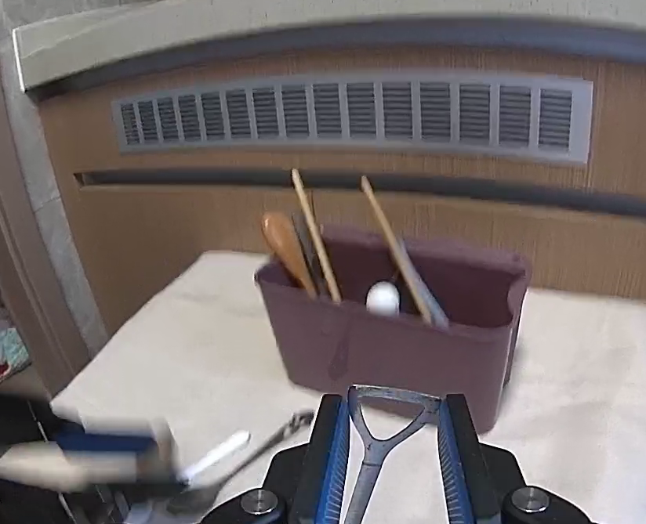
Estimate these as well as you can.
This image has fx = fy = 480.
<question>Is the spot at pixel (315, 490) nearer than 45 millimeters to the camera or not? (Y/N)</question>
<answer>N</answer>
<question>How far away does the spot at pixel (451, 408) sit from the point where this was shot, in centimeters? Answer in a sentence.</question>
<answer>The spot at pixel (451, 408) lies at roughly 11 centimeters from the camera.</answer>
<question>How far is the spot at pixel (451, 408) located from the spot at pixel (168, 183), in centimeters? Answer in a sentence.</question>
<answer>The estimated distance from the spot at pixel (168, 183) to the spot at pixel (451, 408) is 59 centimeters.</answer>
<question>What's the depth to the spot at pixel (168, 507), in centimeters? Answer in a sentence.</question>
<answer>In this image, the depth of the spot at pixel (168, 507) is roughly 30 centimeters.</answer>
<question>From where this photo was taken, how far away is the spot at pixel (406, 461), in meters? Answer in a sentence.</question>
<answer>Along the camera's viewing axis, the spot at pixel (406, 461) is 0.31 meters out.</answer>
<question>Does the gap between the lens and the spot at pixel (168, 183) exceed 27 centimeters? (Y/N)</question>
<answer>Y</answer>
